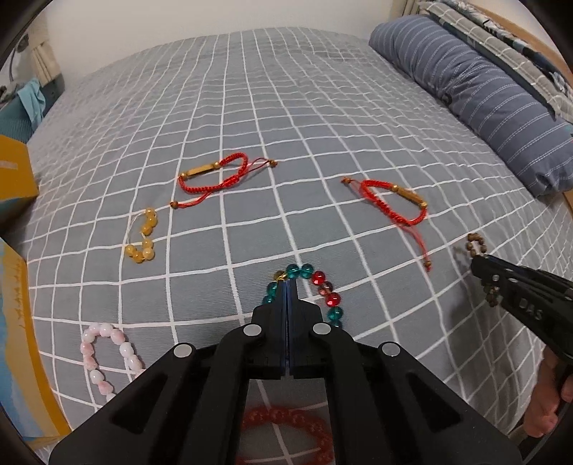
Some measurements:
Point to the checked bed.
<251, 107>

